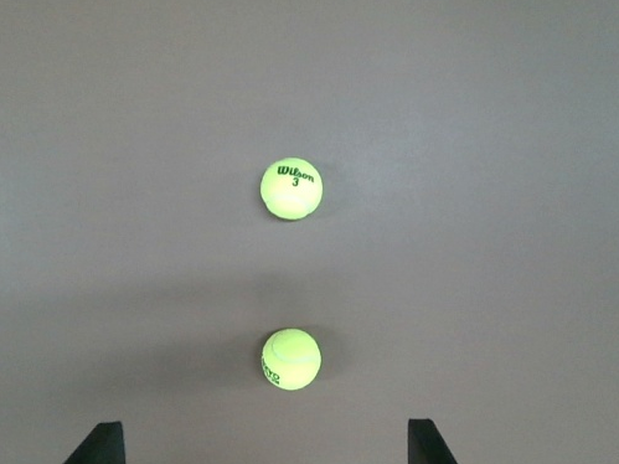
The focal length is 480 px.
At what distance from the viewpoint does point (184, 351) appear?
56.7cm

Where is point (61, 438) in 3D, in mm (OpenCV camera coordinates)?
(-303, 252, 563)

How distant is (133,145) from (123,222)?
0.297 ft

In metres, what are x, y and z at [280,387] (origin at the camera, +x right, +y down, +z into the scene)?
(-0.032, 0.173, 0.526)

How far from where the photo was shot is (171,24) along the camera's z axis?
1.832ft

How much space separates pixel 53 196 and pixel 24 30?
0.193 meters

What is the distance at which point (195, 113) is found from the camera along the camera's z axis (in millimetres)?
561

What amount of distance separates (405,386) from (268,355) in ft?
0.587

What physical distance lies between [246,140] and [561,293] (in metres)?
0.420

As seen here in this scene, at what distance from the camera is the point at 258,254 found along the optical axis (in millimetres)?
568

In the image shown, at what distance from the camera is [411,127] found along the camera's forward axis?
57.1 centimetres

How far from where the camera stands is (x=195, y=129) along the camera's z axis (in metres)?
0.561

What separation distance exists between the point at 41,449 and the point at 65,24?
1.666ft

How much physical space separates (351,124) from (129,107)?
0.259m

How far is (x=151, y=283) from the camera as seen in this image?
0.564m

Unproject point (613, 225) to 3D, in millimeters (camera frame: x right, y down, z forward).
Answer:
(365, -8, 582)

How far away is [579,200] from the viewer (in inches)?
22.83

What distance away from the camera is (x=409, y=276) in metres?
0.575
